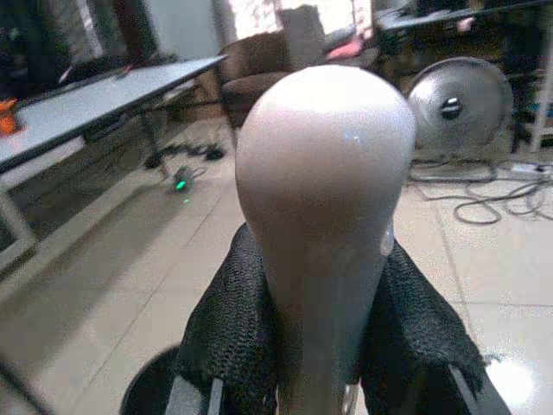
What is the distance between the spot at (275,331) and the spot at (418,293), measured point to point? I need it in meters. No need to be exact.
0.03
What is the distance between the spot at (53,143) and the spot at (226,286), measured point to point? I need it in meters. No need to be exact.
0.92
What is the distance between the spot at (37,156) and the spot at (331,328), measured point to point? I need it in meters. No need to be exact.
0.93
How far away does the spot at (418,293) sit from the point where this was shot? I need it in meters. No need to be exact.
0.06
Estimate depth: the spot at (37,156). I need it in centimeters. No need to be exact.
79
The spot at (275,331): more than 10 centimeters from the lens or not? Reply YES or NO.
NO
